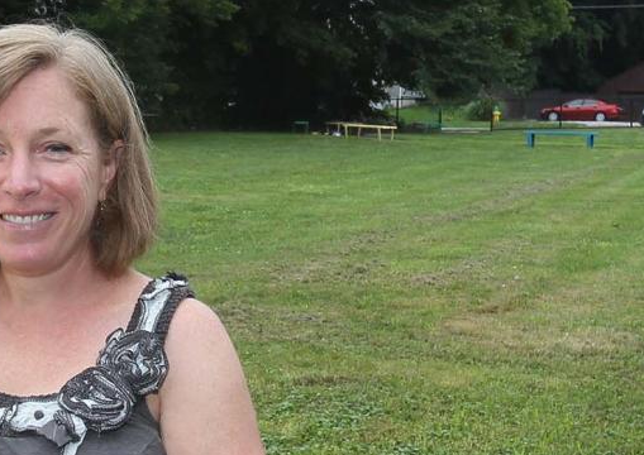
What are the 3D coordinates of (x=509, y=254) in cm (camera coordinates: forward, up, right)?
(1213, -23, 155)

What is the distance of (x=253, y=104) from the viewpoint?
41650 millimetres

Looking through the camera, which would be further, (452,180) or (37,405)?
(452,180)

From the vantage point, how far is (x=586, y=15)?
70.6 metres

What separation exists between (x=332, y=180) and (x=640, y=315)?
1170 cm

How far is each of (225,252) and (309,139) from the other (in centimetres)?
2245

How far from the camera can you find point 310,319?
8.50 m

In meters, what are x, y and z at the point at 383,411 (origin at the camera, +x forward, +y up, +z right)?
(6.21, -0.79, 0.26)

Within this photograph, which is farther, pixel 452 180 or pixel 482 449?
pixel 452 180

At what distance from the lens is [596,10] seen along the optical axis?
233ft

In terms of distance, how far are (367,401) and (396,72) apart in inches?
1379

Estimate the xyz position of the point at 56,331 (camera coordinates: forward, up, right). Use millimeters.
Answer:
(2044, -150, -381)

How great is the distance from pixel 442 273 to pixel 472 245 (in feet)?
6.86

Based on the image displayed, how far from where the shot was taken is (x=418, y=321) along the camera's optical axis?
854 cm

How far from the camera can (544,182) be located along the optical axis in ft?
71.1

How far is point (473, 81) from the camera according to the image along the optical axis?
40582mm

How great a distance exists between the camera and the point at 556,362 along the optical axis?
7475 millimetres

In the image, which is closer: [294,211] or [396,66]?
[294,211]

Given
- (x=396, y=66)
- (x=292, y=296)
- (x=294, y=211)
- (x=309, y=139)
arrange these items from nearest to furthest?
(x=292, y=296) → (x=294, y=211) → (x=309, y=139) → (x=396, y=66)

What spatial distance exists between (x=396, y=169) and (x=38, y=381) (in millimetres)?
21692

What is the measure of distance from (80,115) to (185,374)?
0.44m

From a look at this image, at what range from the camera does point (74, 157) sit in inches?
82.5

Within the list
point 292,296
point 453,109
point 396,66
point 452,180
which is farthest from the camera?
point 453,109
